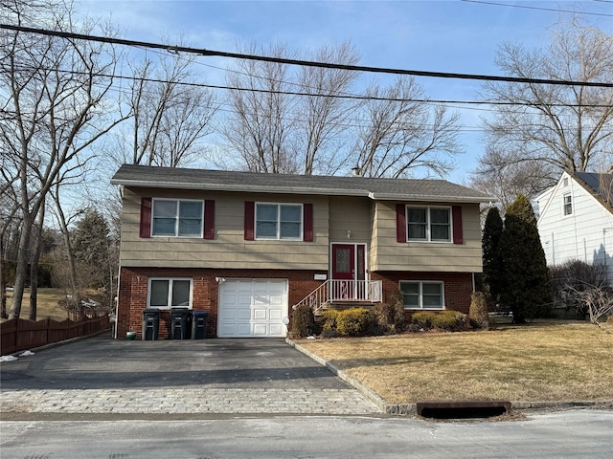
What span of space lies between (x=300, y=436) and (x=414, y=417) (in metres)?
2.00

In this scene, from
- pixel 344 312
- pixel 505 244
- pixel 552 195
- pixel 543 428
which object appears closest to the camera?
pixel 543 428

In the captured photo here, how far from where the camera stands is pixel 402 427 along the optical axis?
639 cm

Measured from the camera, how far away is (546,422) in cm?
673

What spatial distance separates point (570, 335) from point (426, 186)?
7880mm

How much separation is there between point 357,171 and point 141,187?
10.9 meters

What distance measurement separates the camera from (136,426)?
631cm

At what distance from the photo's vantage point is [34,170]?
2250 centimetres

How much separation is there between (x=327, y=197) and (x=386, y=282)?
12.5 feet

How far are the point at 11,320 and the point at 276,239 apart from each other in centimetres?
880

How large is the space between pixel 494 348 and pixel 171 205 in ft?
37.5

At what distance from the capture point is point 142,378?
9.41 meters

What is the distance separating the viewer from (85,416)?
6.79 meters

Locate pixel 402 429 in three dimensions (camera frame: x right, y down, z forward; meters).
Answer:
(1.20, 2.49, 6.29)

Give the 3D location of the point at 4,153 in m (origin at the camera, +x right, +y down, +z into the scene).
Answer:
(-7.96, -2.01, 13.33)

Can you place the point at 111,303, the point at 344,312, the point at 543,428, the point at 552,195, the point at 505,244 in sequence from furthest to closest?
1. the point at 111,303
2. the point at 552,195
3. the point at 505,244
4. the point at 344,312
5. the point at 543,428

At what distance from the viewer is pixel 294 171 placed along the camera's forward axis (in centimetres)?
3338

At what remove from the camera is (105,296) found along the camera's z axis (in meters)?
35.6

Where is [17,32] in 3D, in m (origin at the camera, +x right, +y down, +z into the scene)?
(-6.41, -4.37, 11.23)

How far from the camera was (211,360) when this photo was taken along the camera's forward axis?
11.6 m

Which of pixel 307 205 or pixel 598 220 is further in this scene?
pixel 598 220

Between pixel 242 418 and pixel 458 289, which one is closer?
pixel 242 418

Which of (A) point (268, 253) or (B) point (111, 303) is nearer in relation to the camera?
(A) point (268, 253)
